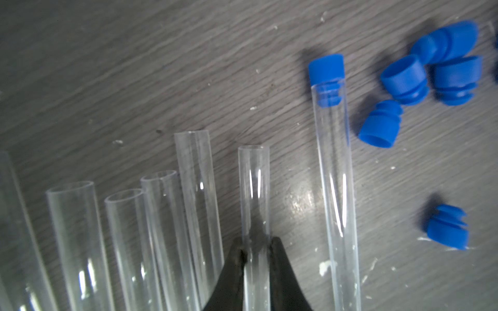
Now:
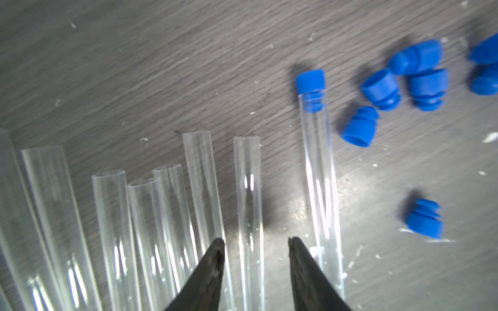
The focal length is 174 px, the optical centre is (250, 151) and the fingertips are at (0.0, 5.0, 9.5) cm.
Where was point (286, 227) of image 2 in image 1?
[293, 242]
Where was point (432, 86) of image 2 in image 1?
[462, 77]
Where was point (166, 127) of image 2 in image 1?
[146, 127]
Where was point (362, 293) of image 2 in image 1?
[376, 309]
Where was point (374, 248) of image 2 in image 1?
[390, 260]
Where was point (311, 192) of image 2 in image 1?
[322, 201]
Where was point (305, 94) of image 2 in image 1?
[320, 85]
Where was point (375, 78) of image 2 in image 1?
[398, 66]
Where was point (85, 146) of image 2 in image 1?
[40, 151]
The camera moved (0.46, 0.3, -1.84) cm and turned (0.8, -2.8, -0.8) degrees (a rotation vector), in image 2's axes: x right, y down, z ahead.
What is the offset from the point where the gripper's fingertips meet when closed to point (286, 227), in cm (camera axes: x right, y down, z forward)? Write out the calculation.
Match in image 1: (293, 242)
Lens distortion: small
Corrected for the turn = (293, 242) rotated by (-0.8, 2.8, 0.8) degrees = (301, 247)
Shift in y = 247 - 227 = 20 px
Pixels from centre = 247 - 151 = 96 px
Depth = (focal length * move down - pixels from centre * move ahead) / shift = (174 * 0.3 - 96 * (-1.84)) / 20 = (52.2 - (-176.64)) / 20 = 228.84 / 20 = 11.4 cm
Right of the camera ≈ 2.4 cm
Down from the camera ≈ 4.7 cm
Offset = (right, down, depth) - fingertips = (2.4, 4.7, 11.4) - (0.0, 5.0, 9.5) = (2.4, -0.3, 1.9) cm
Between the fingers? no
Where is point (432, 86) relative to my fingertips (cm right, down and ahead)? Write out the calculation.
Match in image 1: (462, 77)
Lens distortion: small
Corrected for the turn = (462, 77) rotated by (-0.8, 2.8, 0.8) degrees = (484, 78)
Shift in x = 484 - 432 = 52 px
Pixels from centre = 484 - 250 = 234 px
Depth = (focal length * move right - pixels from centre * move ahead) / shift = (174 * 0.46 - 234 * (-1.84)) / 52 = (80.04 - (-430.56)) / 52 = 510.6 / 52 = 9.8 cm
Right of the camera ≈ 10.3 cm
Down from the camera ≈ -3.4 cm
Offset = (right, down, depth) - fingertips = (10.3, -3.4, 9.8) - (0.0, 5.0, 9.5) = (10.3, -8.4, 0.3) cm
Between the fingers? no
